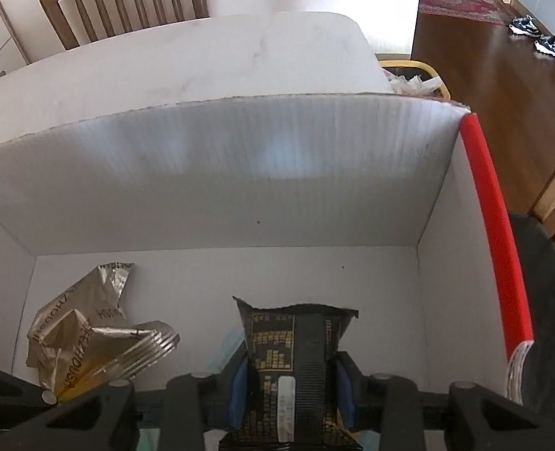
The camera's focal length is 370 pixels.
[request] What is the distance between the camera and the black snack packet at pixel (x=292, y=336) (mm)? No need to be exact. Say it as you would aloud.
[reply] one hundred twenty-eight millimetres
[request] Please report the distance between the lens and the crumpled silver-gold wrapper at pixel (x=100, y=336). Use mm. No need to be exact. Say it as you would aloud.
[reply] one hundred fifty-five millimetres
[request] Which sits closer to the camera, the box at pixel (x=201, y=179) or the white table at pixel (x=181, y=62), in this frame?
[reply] the box
